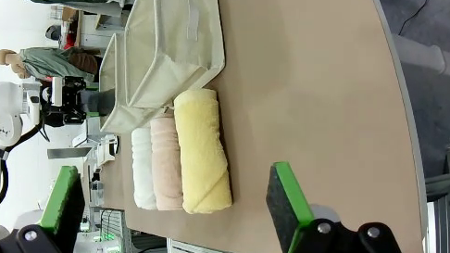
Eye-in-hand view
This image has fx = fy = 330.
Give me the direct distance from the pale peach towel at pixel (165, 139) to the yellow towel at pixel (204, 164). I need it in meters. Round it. That's roughly 0.19 m.
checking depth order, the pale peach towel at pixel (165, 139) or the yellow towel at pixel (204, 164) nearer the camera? the yellow towel
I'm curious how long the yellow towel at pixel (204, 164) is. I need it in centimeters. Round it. I make the yellow towel at pixel (204, 164) about 21 cm.
